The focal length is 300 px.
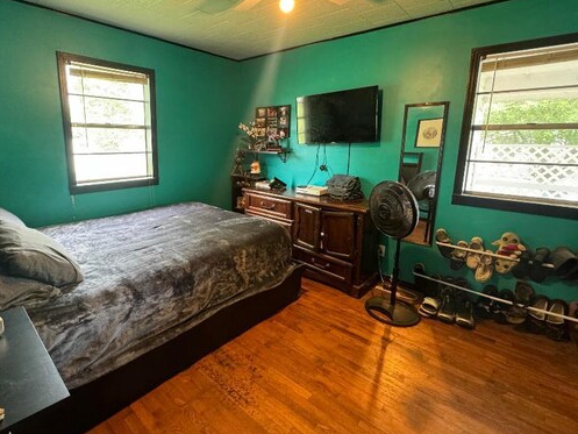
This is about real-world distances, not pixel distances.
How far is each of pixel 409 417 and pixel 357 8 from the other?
9.92 feet

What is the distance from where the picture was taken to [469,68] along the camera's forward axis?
266 centimetres

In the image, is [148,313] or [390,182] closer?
[148,313]

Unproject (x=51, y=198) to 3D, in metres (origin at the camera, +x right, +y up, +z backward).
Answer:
(-2.30, 0.18, -2.60)

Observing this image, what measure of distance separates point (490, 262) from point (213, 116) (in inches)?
137

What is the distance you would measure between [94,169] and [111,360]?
2230mm

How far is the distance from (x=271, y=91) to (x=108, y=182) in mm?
2375

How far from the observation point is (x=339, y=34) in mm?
3162

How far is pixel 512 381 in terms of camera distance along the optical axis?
215 cm

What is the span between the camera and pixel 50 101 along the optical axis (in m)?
2.44

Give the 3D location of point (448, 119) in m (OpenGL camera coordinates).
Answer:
(1.42, 0.90, -2.81)

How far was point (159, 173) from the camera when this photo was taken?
3445 mm

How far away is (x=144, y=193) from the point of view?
3354 millimetres

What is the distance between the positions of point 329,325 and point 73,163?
2.85 m

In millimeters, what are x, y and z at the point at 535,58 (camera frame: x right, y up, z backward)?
(1933, 1271, -2497)

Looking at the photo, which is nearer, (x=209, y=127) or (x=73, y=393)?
(x=73, y=393)

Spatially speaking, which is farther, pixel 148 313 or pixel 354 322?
pixel 354 322

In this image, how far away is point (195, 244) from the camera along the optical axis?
2.16 m

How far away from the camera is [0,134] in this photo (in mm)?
2205

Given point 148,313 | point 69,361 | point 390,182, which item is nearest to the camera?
point 69,361

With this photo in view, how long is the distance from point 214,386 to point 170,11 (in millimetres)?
3013

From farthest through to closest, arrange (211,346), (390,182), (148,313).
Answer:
(390,182) > (211,346) > (148,313)

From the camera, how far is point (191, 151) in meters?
3.75
